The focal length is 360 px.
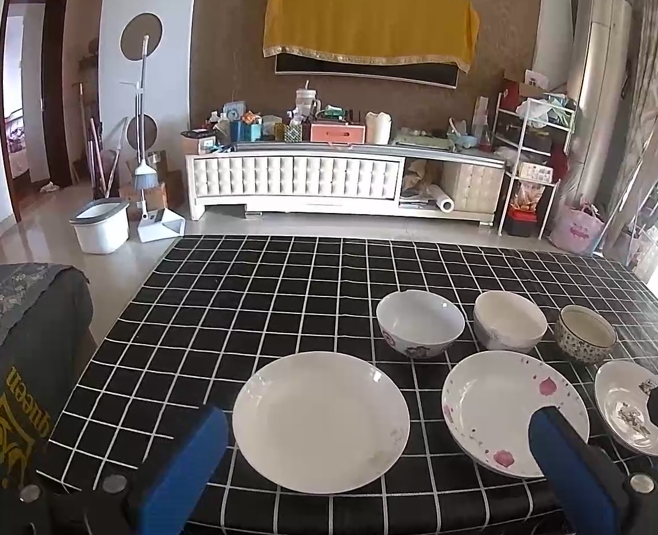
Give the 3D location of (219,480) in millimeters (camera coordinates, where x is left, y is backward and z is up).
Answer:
(108, -274, -191)

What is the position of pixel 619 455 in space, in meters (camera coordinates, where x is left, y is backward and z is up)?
(-0.331, -0.263, -0.213)

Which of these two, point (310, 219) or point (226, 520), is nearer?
point (226, 520)

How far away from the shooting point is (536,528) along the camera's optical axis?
0.247 m

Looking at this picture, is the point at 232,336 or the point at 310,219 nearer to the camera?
the point at 232,336

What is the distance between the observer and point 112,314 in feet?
3.746

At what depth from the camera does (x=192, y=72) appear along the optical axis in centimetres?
173.4

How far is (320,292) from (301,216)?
4.419 ft

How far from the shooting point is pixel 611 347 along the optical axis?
36.1 cm

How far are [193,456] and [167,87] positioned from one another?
221.7 centimetres

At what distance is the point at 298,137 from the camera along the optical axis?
1.625 metres

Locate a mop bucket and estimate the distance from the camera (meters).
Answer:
(100,227), 1.422 meters

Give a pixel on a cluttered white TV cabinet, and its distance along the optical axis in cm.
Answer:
[295, 183], 173.5 cm

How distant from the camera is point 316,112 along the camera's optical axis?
1.643 meters

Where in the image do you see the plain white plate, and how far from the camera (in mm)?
(320, 421), 333 mm

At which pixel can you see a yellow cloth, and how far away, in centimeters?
(371, 24), 153.2 centimeters

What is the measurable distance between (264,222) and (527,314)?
151.0 cm

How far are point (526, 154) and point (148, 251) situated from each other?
193.5cm

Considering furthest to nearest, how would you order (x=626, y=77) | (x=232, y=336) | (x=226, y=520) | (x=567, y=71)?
(x=567, y=71)
(x=626, y=77)
(x=232, y=336)
(x=226, y=520)

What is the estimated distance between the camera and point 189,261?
0.620 metres

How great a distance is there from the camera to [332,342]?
0.447m
